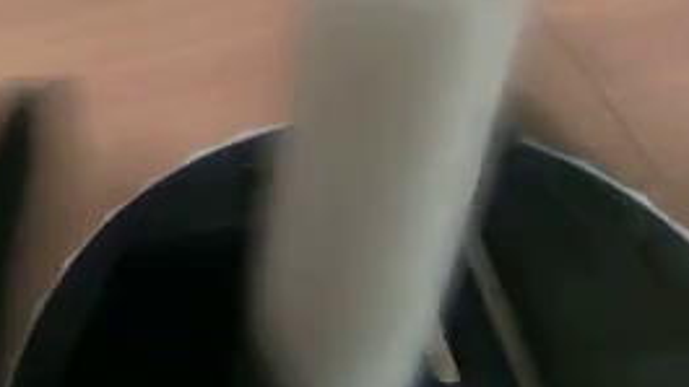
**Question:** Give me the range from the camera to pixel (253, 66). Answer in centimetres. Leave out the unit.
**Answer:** 46.4

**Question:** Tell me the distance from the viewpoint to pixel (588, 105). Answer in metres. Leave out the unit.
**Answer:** 0.470

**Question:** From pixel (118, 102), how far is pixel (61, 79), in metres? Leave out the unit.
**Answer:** 0.038

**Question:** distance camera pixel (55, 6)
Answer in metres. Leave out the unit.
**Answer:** 0.483

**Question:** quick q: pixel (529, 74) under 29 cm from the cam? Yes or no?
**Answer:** No

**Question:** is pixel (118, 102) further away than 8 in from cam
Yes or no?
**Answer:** Yes

